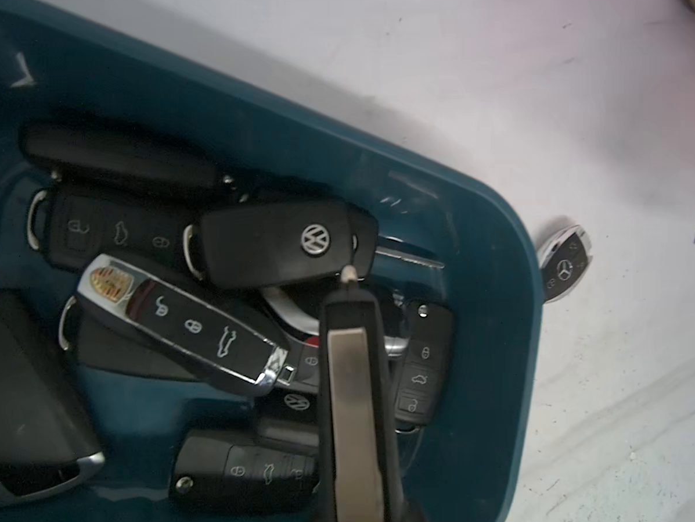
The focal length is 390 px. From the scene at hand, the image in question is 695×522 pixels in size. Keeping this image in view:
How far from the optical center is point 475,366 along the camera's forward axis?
19.7cm

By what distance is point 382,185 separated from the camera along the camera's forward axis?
0.569ft

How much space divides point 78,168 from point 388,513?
0.491 ft

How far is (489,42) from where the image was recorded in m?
0.249

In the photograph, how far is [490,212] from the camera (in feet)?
0.581

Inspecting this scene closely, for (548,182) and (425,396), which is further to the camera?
(548,182)

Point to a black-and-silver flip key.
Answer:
(359, 428)

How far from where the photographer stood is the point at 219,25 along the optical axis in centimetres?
18.9

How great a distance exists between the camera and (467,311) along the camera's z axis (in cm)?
21.1

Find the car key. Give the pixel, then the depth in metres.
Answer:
[565,263], 0.250 metres

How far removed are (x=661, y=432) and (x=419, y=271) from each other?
0.278 meters

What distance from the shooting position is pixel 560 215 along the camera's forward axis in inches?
10.61

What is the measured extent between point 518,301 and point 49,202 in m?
0.199

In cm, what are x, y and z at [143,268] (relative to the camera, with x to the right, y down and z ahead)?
(-7.4, 0.3, 14.7)

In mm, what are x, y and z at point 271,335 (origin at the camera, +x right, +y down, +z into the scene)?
(-30, 29, 158)

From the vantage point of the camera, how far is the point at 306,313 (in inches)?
6.47

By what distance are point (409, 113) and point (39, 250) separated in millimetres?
184

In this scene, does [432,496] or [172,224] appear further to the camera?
[432,496]
